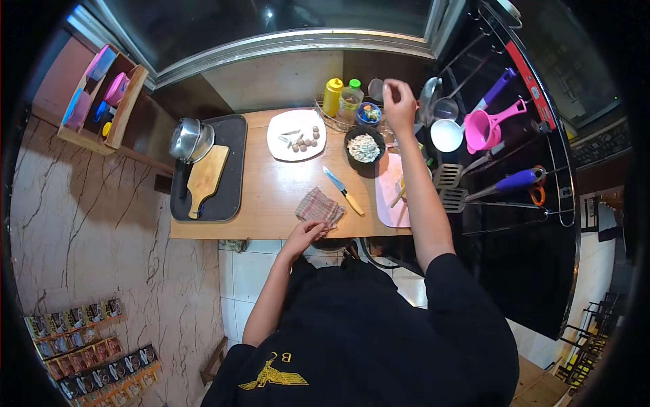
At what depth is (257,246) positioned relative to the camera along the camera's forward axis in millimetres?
1429

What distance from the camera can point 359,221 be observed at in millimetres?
723

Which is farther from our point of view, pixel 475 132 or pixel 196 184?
pixel 196 184

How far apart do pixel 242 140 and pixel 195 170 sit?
224 mm

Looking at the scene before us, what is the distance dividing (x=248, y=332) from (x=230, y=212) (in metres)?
0.467

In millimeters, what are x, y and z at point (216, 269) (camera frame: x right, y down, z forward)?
(-796, 421, 1383)

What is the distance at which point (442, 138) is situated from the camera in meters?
0.458

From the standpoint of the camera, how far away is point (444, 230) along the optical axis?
338mm

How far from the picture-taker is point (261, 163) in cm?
74.0

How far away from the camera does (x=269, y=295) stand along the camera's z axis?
16.54 inches

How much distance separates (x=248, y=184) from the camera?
0.733 m

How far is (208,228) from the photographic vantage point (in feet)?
2.329

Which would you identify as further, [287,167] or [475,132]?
[287,167]

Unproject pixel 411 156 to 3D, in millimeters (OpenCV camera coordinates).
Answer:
(177, -111, 374)

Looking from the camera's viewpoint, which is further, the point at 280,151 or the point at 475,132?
the point at 280,151

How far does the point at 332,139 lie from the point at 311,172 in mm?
158

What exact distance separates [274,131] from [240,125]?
0.518 feet

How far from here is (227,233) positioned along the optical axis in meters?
0.713

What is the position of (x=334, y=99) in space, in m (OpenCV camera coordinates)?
(0.045, -0.397, 0.652)

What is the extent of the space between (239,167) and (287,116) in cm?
27.8

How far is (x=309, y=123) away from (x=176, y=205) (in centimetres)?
64.5
